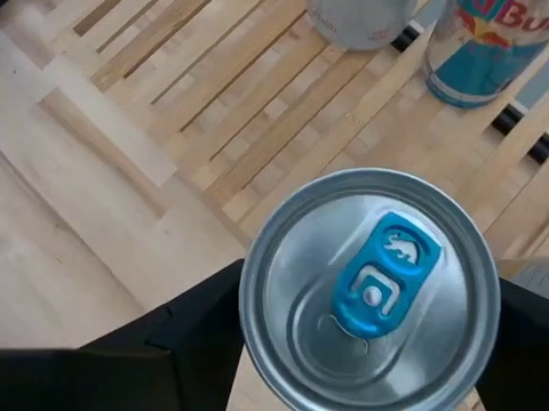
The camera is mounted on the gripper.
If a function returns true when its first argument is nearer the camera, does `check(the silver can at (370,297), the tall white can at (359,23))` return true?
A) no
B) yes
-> B)
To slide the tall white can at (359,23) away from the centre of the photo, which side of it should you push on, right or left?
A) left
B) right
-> A)
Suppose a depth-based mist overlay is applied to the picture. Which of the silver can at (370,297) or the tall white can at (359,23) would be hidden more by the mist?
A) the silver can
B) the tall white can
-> B)
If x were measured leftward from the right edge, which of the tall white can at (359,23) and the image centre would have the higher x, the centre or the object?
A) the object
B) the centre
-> B)
